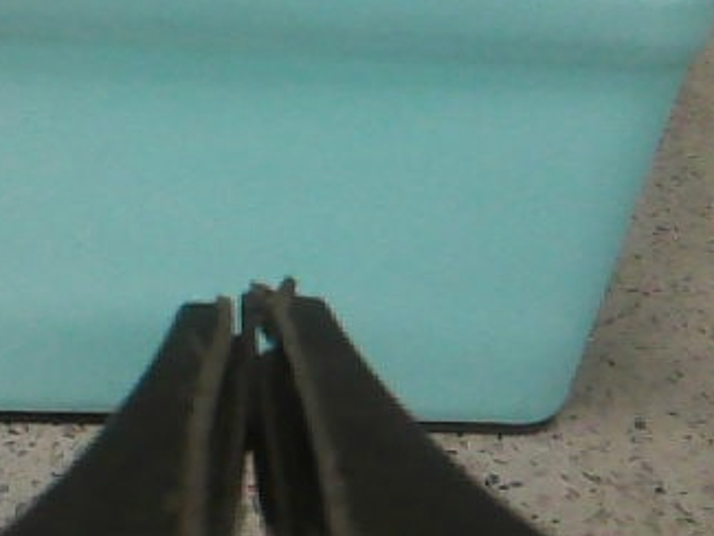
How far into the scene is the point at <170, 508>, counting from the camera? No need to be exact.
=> Roughly 3 in from the viewpoint.
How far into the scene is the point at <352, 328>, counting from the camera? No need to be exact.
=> Roughly 9 in from the viewpoint.
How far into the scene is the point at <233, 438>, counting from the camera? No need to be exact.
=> Roughly 4 in from the viewpoint.
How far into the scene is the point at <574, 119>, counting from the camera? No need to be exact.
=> Roughly 8 in from the viewpoint.
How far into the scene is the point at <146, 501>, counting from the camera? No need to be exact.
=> Roughly 3 in from the viewpoint.
